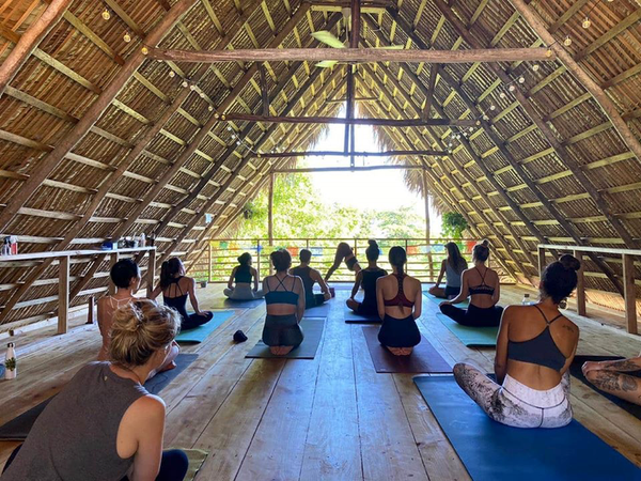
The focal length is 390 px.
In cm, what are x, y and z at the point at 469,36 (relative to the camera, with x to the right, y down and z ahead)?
(202, -276, 527)

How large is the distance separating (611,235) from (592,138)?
1764 millimetres

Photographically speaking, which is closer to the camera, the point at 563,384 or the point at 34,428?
the point at 34,428

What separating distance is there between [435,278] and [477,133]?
16.6 feet

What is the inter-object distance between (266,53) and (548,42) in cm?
305

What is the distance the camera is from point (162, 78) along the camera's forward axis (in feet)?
16.9

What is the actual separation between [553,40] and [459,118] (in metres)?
3.12

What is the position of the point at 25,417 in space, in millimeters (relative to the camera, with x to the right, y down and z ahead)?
(-1920, 1149, 2527)

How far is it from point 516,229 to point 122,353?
28.4 feet

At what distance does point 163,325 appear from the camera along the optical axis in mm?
1312

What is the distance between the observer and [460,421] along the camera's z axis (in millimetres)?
2406

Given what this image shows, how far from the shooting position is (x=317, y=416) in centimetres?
253

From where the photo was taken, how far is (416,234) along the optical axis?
66.4ft

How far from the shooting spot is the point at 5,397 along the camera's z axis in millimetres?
2869

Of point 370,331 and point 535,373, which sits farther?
point 370,331

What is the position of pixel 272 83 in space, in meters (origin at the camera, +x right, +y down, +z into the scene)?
(-0.94, -3.08, 7.65)

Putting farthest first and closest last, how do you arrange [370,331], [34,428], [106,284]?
[106,284] > [370,331] > [34,428]

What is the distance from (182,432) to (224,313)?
3.78 m

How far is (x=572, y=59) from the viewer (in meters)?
4.18

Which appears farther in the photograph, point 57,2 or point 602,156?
point 602,156

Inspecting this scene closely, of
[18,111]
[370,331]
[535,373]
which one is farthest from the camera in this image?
[370,331]

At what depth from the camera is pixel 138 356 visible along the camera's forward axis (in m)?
1.27

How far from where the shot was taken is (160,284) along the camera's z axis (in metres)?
4.68
